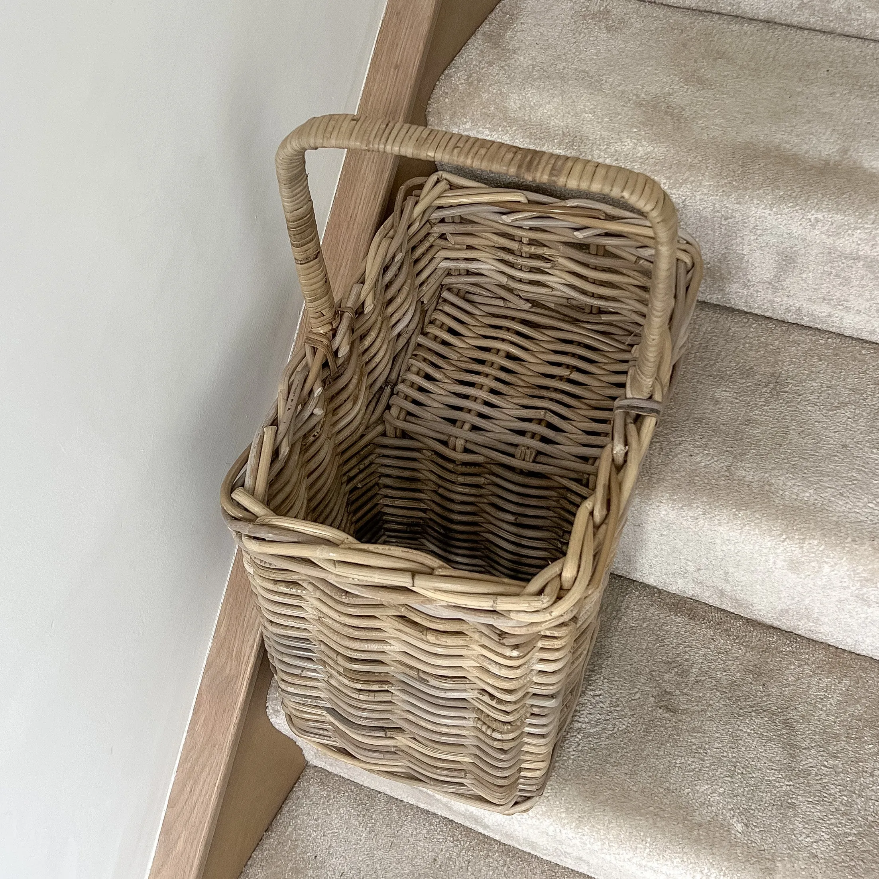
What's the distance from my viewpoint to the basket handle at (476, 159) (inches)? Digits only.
32.6
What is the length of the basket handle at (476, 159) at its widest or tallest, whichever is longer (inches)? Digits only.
10.5
